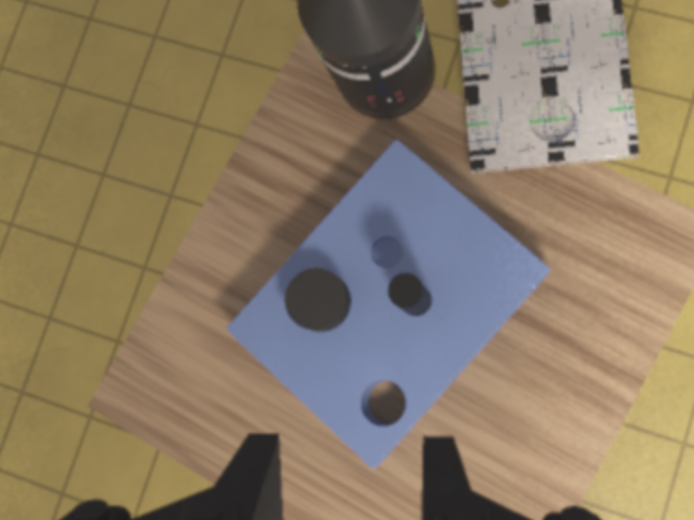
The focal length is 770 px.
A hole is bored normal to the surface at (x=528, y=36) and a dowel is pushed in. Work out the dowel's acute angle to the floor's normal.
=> 0 degrees
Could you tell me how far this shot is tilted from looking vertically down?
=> 15 degrees
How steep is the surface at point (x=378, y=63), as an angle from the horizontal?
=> 90 degrees
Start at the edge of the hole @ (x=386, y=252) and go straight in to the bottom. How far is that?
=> 0.6 centimeters
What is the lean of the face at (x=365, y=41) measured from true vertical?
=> 37 degrees
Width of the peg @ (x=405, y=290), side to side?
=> 2.0 centimeters
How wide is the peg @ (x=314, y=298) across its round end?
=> 3.9 centimeters
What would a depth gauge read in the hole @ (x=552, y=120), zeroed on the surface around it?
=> 0.7 centimeters
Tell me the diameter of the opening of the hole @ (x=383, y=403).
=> 2.9 centimeters
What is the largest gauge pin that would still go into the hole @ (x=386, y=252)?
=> 2.1 centimeters
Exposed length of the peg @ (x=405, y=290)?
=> 5.0 centimeters
